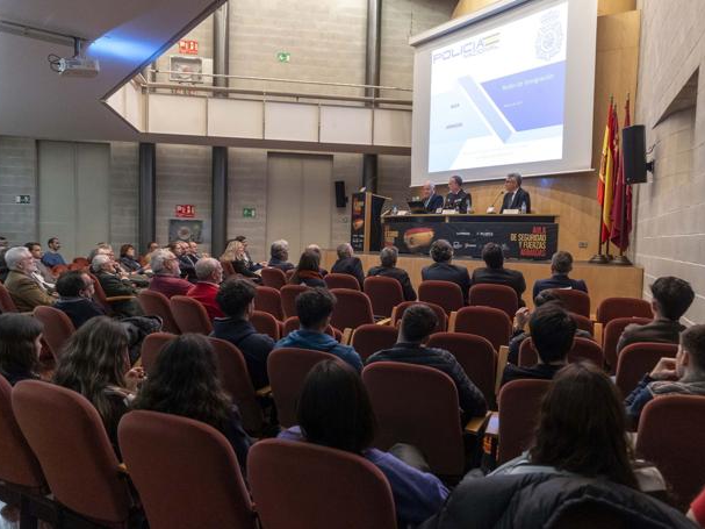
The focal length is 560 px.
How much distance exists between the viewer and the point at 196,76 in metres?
11.7

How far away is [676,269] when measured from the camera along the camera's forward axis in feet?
15.3

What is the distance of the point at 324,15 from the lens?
42.5 ft

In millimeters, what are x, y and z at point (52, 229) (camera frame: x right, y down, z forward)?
(-6616, -770, 12503)

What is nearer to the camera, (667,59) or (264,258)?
(667,59)

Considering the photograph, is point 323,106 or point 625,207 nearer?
point 625,207

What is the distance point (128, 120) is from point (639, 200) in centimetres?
818

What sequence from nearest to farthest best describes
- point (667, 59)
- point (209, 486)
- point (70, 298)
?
point (209, 486) < point (70, 298) < point (667, 59)

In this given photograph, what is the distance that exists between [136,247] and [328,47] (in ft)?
20.7

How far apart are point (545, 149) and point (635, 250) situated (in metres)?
2.16

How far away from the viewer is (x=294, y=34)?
510 inches

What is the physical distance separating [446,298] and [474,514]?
3826 millimetres

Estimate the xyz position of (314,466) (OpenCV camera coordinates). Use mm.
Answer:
(-95, 503, 1400)

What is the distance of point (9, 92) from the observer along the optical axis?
8.08 m

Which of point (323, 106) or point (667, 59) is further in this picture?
point (323, 106)

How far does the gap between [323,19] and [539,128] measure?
686 cm

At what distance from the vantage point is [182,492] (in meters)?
1.65

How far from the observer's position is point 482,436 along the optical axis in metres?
2.57

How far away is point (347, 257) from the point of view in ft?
19.9

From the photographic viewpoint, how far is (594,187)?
8149 millimetres

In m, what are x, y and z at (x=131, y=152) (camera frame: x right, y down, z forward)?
(-4.97, -2.51, 12.73)

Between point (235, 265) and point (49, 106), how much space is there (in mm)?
4231

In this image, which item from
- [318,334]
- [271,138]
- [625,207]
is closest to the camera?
[318,334]
